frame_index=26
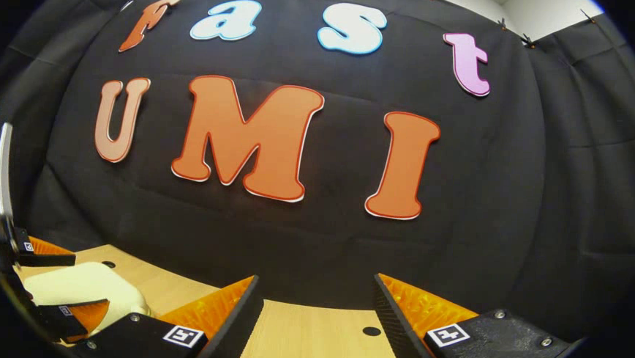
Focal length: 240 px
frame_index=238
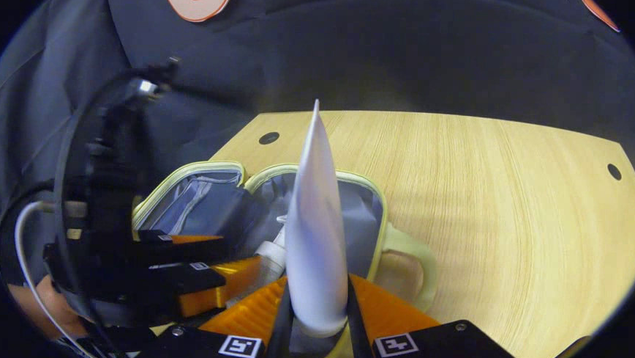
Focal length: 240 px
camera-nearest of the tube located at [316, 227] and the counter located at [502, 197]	the tube
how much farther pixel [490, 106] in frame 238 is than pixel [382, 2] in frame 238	10 cm
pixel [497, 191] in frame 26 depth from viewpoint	57 cm
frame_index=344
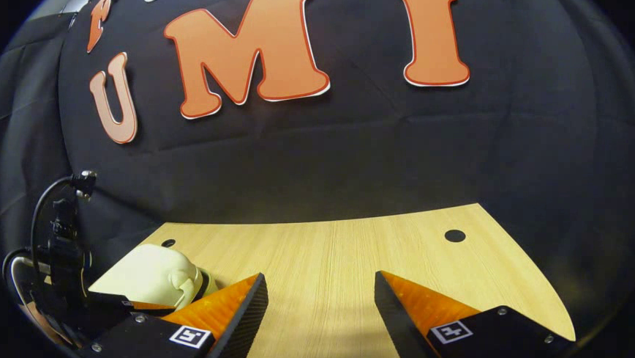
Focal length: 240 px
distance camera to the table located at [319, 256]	52 cm
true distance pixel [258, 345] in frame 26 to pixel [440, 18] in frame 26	117 cm
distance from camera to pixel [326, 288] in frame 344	42 cm
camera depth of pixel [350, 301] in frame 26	63 cm
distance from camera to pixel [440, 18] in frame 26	51 cm
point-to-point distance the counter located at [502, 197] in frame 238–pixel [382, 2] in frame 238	41 cm
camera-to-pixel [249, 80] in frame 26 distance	54 cm
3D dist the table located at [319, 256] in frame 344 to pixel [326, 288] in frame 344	10 cm
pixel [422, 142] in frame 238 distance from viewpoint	41 cm
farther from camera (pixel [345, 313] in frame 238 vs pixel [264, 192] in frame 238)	pixel [264, 192] in frame 238
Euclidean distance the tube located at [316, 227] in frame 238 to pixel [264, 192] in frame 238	26 cm
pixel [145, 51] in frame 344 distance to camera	40 cm
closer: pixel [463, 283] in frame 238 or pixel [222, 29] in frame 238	pixel [463, 283] in frame 238
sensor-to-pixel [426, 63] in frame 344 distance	40 cm
